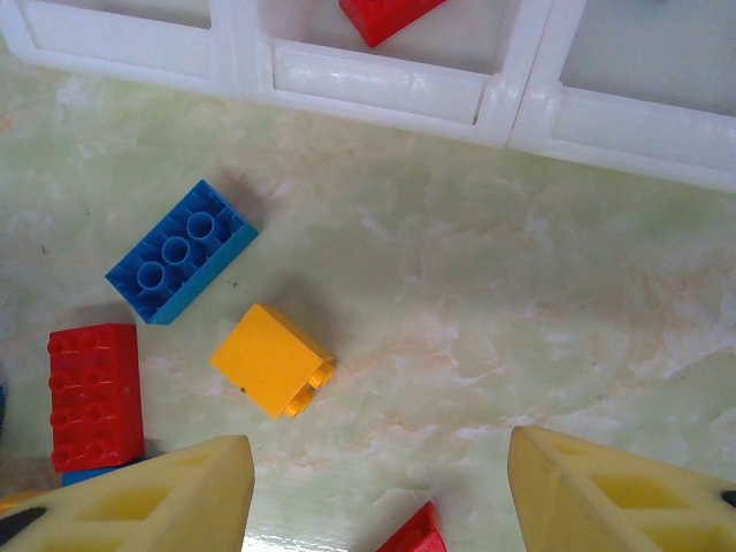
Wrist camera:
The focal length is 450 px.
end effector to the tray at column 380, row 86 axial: 5.4 inches
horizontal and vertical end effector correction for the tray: 0.1 inches right and 2.6 inches up
